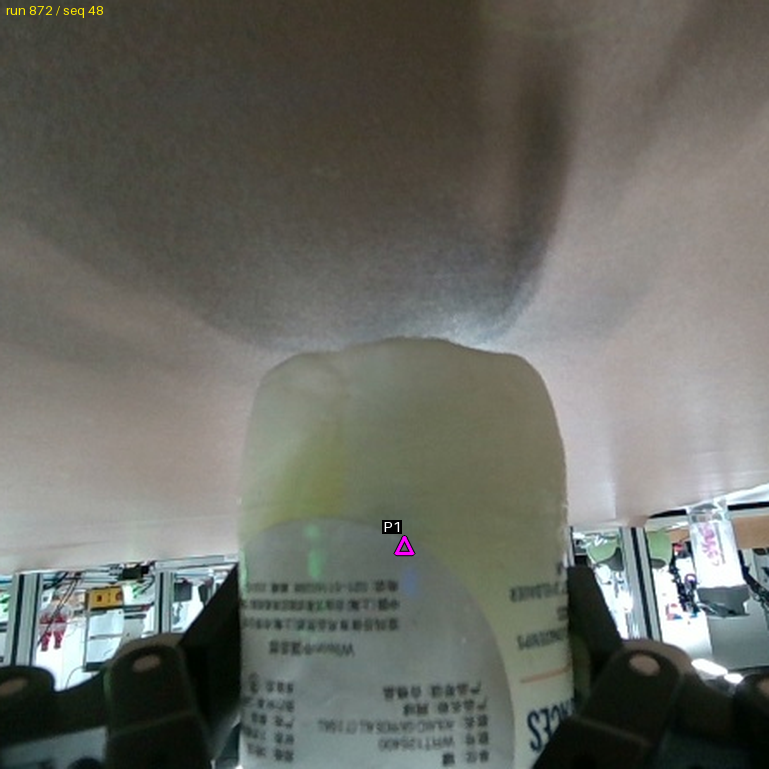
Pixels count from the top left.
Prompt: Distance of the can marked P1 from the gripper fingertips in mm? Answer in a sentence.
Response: The can marked P1 lies roughly 56 mm from the fingertips.

